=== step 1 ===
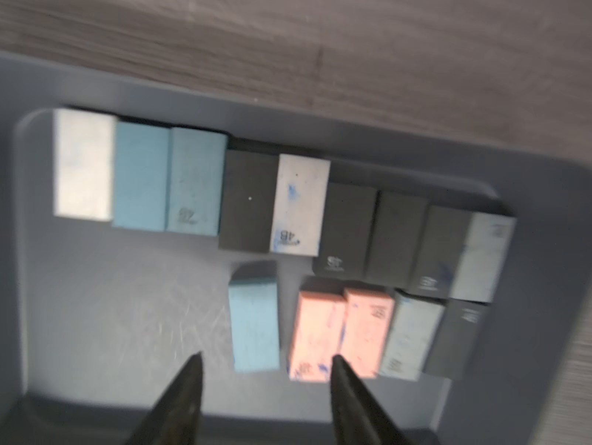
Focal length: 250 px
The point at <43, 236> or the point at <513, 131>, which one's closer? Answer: the point at <43, 236>
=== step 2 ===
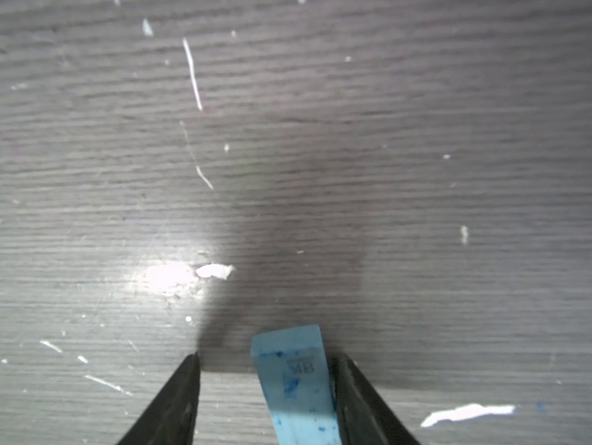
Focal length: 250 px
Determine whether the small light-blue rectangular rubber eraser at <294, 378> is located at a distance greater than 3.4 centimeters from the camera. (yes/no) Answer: yes
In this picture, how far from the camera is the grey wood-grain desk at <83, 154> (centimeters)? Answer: 7.2 centimeters
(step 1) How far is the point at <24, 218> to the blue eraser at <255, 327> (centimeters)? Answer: 13.0 centimeters
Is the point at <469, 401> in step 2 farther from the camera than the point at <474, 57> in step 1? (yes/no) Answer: no
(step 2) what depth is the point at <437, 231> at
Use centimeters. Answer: 8.0 centimeters
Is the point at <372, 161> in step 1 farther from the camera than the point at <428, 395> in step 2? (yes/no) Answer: yes
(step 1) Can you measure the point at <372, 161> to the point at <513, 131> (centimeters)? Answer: 7.9 centimeters
